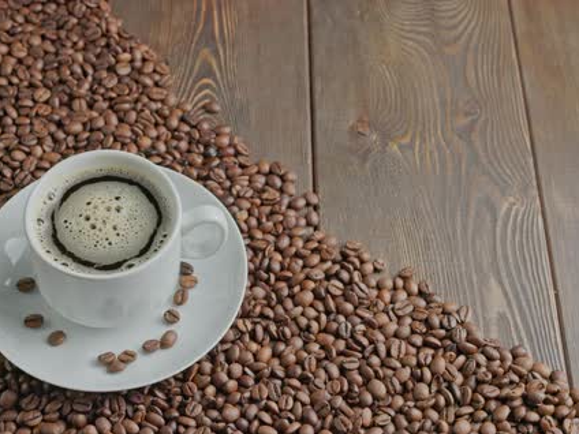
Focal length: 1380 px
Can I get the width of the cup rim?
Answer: 8.1 cm
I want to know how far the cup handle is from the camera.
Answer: 72.1 cm
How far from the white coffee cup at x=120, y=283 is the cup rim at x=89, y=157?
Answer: 7.1 cm
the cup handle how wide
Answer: 2.3 cm
